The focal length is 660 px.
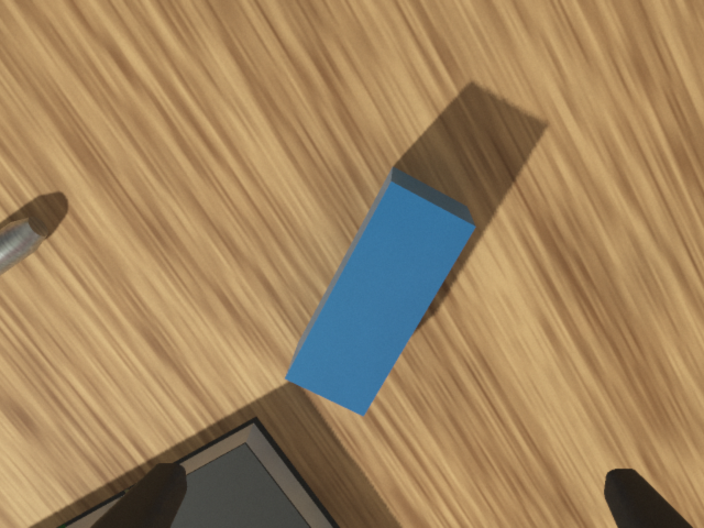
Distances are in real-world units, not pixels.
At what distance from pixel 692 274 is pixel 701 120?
0.05m

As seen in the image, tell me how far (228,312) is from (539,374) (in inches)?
4.57

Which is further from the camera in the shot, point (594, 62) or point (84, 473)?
point (84, 473)

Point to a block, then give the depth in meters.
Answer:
[380,292], 0.203 meters

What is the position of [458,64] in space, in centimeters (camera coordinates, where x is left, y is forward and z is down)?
(-3.4, 20.9, -6.4)

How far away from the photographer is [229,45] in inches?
8.37

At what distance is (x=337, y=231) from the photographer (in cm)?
22.8

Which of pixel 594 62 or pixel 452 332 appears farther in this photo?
pixel 452 332

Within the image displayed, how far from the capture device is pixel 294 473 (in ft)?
0.84

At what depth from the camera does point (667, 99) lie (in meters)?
0.21

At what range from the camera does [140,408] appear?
0.26m

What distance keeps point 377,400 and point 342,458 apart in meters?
0.03

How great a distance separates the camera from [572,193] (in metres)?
0.22

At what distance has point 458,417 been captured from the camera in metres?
0.25

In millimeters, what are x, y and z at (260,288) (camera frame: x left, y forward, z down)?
(33, 236, 9)

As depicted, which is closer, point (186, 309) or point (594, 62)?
point (594, 62)

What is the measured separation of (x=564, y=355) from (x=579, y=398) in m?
0.02

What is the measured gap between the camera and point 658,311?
0.23 m
